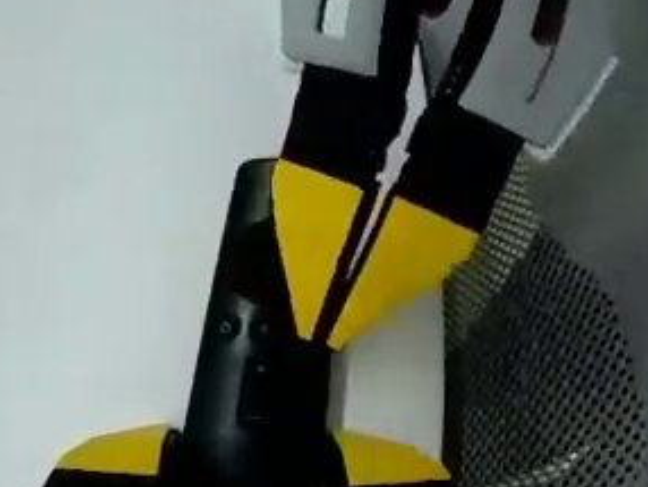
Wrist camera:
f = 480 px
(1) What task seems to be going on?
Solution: A gripper seems to be reaching for or handling a long black object near a mesh container.
(2) The spot at pixel (105,46) — depth? No need to be exact.
Solution: Approx. 23 cm
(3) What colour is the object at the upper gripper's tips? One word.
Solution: Black
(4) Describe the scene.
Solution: A gripper with yellow-tipped fingers and grey and black parts reaches down from the top over a long black object on a white surface. More yellow and black pieces show at the bottom edge. A dark metal mesh container with small round holes stands on the right.
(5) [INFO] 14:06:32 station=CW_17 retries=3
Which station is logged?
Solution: CW_17
(6) Camera distance of the spot at pixel (35,479)? No need to be exact.
Solution: Approx. 11 cm
(7) How far away from the viewer does the spot at (257,404) sit? No need to be exact.
Solution: Approx. 13 cm
